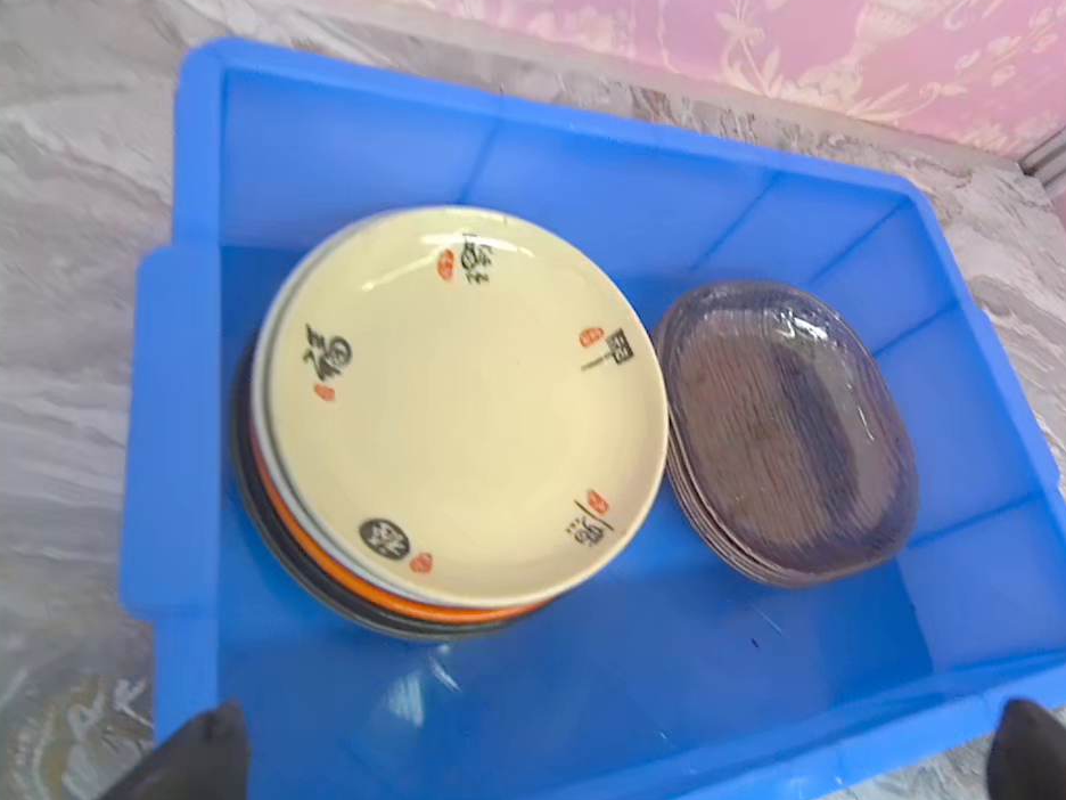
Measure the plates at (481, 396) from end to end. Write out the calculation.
Actual size ≈ 16.5 cm
Edge pixels: (252, 519), (634, 315)
Apparent size = √((634 - 252)² + (519 - 315)²) = 433 px
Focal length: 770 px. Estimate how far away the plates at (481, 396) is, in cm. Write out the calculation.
Depth = focal length · actual size / apparent size = 770 · 16.5 / 433 = 29.3 cm
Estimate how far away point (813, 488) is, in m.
0.39
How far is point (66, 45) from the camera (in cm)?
32.8
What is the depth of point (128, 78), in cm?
33.5
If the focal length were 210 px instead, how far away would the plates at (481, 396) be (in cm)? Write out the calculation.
Depth = focal length · actual size / apparent size = 210 · 16.5 / 433 = 8.0 cm
